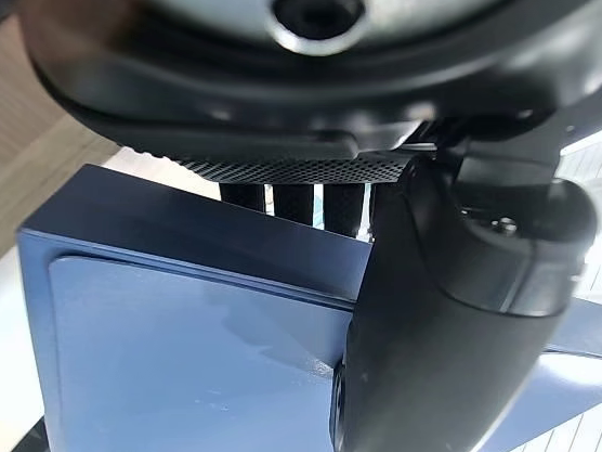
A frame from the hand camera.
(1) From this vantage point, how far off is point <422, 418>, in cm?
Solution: Roughly 7.6cm from the viewpoint.
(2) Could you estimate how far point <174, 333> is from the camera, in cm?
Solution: About 10.6cm from the camera.
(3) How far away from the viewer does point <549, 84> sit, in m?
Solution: 0.049m from the camera.
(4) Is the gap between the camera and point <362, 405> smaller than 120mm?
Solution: Yes.
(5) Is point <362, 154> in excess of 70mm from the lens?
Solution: Yes.
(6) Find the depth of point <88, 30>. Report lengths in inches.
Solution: I'd say 1.9in.
